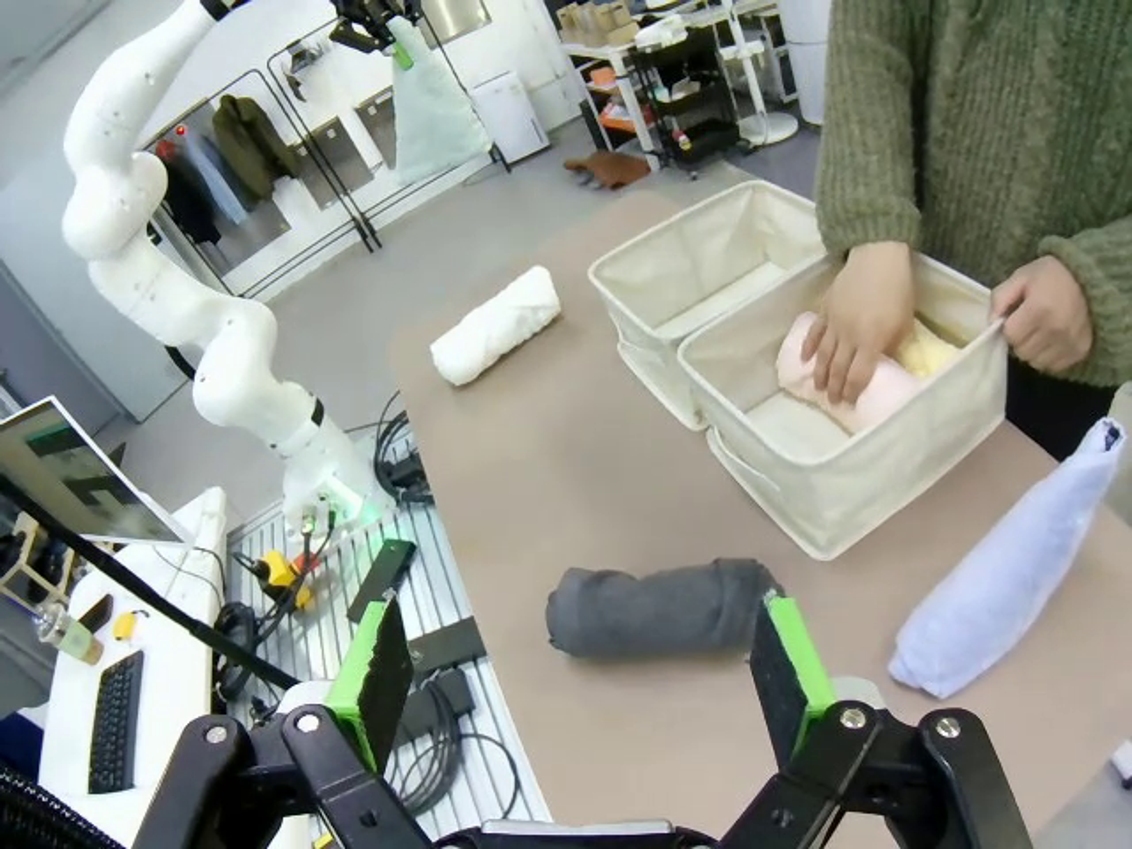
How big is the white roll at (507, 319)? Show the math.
Physical span ≈ 21.6 cm
Edge pixels: (438, 371), (553, 285)
Span in pixels = √((553 - 438)² + (371 - 285)²) = 144 px
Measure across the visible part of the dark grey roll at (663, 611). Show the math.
Physical span ≈ 7.3 cm
Edge pixels: (661, 572), (667, 655)
Span in pixels = √((667 - 661)² + (655 - 572)²) = 83 px
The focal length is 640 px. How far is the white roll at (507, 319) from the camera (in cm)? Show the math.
Depth = focal length · physical span / span in pixels = 640 · 21.6 / 144 = 96.0 cm
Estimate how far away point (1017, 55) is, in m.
0.407
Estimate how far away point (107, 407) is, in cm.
409.8
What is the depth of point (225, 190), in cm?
367.6
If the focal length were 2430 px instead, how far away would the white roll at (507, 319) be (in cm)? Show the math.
Depth = focal length · physical span / span in pixels = 2430 · 21.6 / 144 = 364.5 cm
